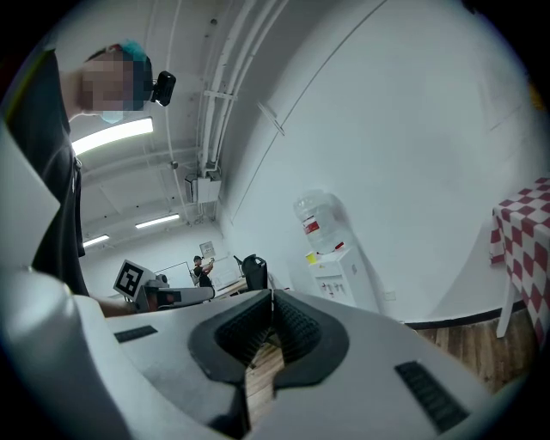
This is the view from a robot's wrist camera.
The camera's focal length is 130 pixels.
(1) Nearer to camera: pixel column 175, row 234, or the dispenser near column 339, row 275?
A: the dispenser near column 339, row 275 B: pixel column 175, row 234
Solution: A
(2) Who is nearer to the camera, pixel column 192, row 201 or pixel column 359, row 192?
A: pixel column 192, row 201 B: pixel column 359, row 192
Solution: B
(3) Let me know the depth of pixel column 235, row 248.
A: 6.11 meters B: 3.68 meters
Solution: B
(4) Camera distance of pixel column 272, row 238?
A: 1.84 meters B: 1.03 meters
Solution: A
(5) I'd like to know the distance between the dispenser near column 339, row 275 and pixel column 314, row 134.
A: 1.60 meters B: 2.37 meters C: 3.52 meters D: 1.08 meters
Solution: D
